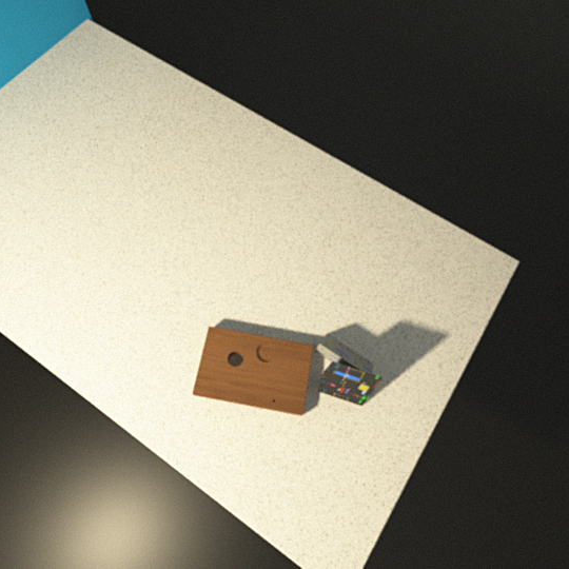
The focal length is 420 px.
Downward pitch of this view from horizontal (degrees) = 69
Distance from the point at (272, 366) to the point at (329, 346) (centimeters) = 10
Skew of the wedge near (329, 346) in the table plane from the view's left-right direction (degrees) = 33
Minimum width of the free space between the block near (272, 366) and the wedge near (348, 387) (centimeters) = 2
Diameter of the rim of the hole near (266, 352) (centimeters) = 3
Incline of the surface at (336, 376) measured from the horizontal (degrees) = 71
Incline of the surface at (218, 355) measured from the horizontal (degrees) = 0
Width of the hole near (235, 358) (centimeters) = 3
